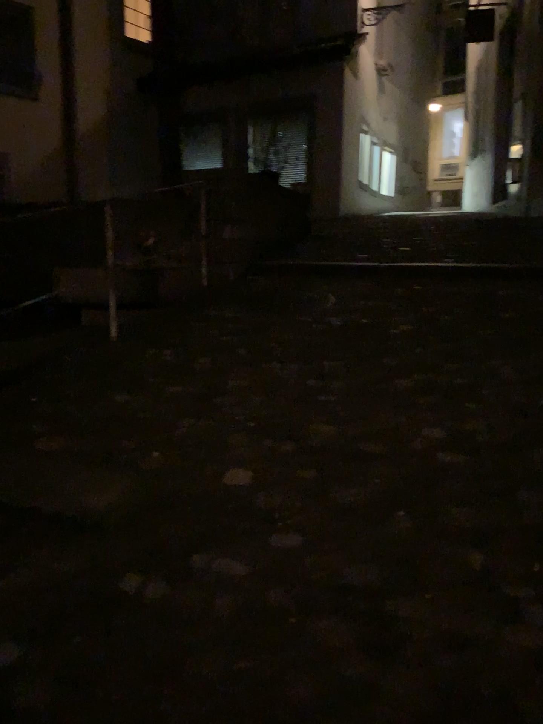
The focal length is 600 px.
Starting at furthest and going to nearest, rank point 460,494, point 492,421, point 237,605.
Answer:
point 492,421 → point 460,494 → point 237,605

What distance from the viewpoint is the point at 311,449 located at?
2.27 meters

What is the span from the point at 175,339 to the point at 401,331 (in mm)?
1310

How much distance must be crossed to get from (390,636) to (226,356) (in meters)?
1.90

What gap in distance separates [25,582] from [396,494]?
3.81 feet

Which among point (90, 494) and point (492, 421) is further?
point (492, 421)

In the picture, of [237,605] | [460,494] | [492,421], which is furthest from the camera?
[492,421]

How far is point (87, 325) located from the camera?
411 centimetres

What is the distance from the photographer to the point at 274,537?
1818mm

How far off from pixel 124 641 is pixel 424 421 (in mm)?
1481

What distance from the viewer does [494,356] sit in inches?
123

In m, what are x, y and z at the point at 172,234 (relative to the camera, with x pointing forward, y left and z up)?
(4.95, 0.81, 0.98)

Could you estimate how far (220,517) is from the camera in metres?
1.91

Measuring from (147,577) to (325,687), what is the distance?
60 cm

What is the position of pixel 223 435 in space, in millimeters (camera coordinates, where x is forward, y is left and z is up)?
(2377, 186, -323)

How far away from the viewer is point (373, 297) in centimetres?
417

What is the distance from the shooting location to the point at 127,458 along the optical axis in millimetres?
2232

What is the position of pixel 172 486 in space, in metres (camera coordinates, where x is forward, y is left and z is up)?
(2.07, 0.34, -0.46)

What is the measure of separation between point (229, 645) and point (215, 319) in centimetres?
253

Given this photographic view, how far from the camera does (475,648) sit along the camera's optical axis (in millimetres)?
1432

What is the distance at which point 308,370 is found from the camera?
296cm

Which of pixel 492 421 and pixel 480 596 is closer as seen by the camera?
pixel 480 596
